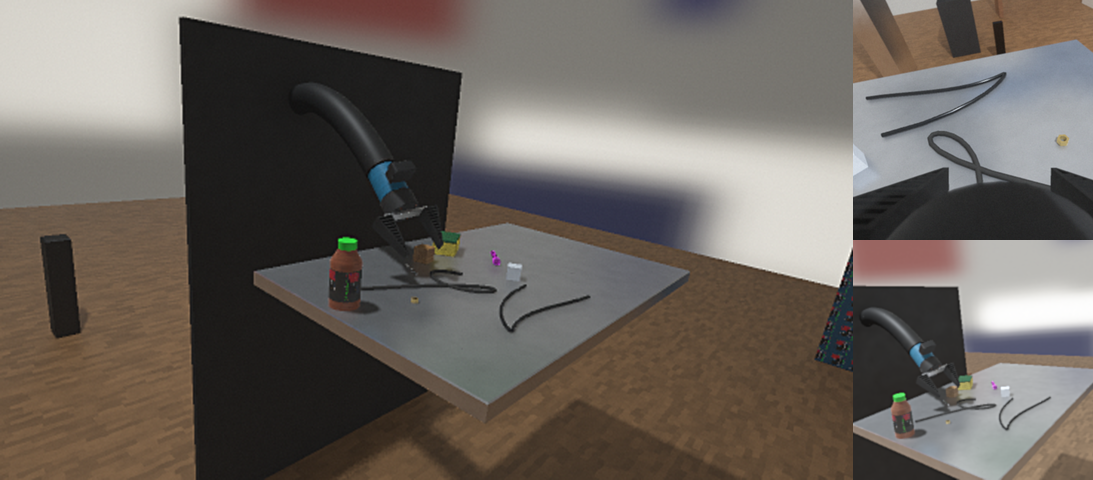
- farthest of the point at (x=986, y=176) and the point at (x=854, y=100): The point at (x=854, y=100)
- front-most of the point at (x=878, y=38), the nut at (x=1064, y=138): The nut at (x=1064, y=138)
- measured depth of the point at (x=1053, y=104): 271 mm
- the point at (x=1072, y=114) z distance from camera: 249 mm
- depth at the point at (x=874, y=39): 1525 mm
